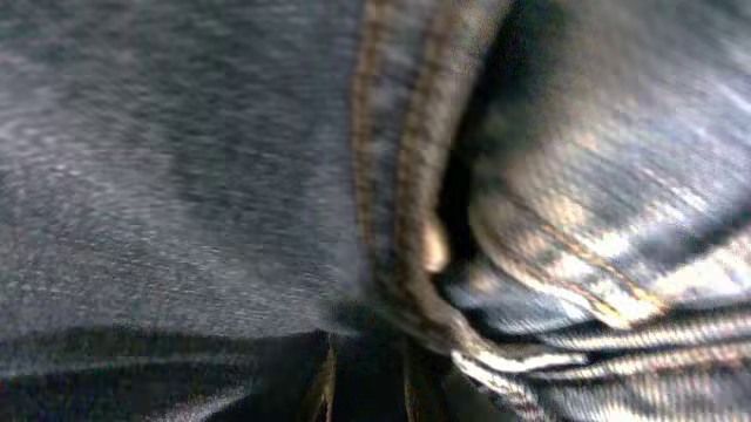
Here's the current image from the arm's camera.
Along the gripper's pointing direction, the jeans near (176,176) lies ahead of the fingertips by 8 millimetres.
Depth aside, aligning with the jeans near (176,176) needs a move of 43 millimetres left and 43 millimetres up.
